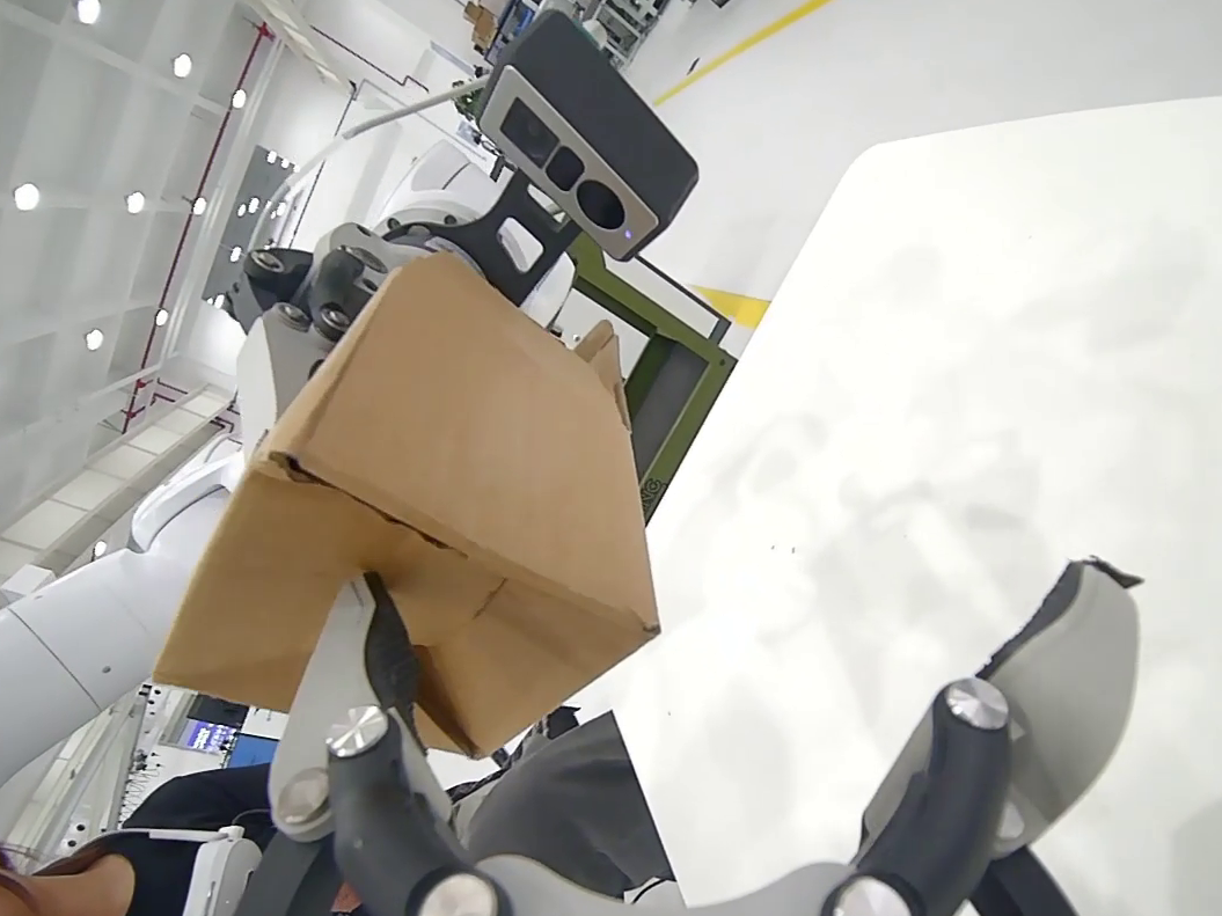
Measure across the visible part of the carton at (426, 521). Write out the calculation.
Actual size ≈ 8.7 cm
Edges: (259, 446), (658, 626)
Size in pixels = √((658 − 259)² + (626 − 446)²) = 438 px
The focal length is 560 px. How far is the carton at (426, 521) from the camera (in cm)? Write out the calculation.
Depth = focal length × actual size / size in pixels = 560 × 8.7 / 438 = 11.1 cm
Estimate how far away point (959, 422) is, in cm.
34.0
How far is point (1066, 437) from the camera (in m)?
0.28
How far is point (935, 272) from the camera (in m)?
0.39
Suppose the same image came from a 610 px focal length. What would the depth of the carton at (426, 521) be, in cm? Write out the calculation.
Depth = focal length × actual size / size in pixels = 610 × 8.7 / 438 = 12.1 cm
